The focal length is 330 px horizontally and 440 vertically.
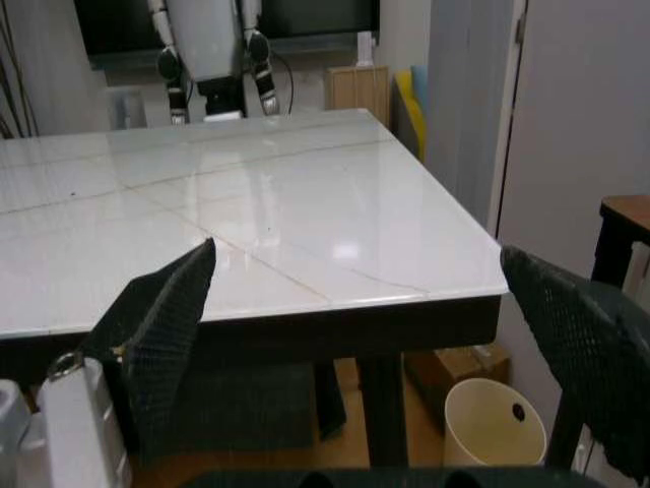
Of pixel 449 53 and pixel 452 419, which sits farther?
pixel 449 53

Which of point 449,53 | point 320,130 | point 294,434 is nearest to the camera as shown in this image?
point 320,130

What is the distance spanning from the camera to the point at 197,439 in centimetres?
104.3

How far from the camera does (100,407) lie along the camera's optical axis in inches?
2.52

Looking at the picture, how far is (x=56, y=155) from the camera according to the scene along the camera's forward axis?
27.71 inches

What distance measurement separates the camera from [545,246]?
0.843m

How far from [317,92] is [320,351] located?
2278 millimetres

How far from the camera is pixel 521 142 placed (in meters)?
0.904

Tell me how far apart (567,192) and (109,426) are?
0.942 metres

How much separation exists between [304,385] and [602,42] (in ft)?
3.308

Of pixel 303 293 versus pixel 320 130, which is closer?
pixel 303 293

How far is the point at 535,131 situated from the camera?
2.792 feet

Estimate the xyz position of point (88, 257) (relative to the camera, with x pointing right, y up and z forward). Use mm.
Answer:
(-221, -9, 306)

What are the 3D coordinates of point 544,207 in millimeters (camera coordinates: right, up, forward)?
(573, 71, 838)

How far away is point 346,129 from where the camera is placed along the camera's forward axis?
695 millimetres

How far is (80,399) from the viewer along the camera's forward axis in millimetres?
62

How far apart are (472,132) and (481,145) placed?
10.3 cm

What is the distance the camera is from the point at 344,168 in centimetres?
47.3

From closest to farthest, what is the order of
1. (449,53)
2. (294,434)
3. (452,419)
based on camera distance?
(452,419), (294,434), (449,53)

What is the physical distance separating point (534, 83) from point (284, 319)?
907mm

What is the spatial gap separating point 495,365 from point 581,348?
3.384 feet

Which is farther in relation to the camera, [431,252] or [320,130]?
[320,130]

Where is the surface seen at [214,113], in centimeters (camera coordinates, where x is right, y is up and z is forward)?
(-33.4, 30.5, 101.0)
